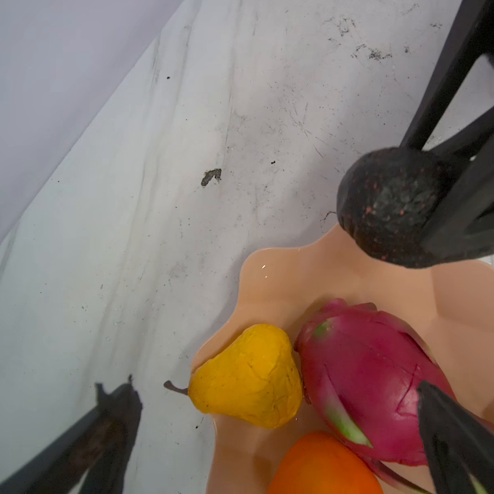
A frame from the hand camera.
(1) to point at the orange at pixel column 323, row 466 how must the gripper move in left right and up down
(Unit: centimeters)
Solution: 2.8 cm right, then 10.6 cm down
(2) How far sideways must you move the gripper to be aligned with the yellow pear at pixel column 251, row 385? (Unit: centimeters)
Solution: 1.9 cm left
(3) Tell me the gap between the fingertips and the fruit bowl at pixel column 491, row 299. (Unit: centimeters)
Solution: approximately 17.4 cm
(4) Determine whether the gripper is lined up with the dragon fruit at pixel column 362, row 367 to a tolerance of 4 cm.
Solution: nope
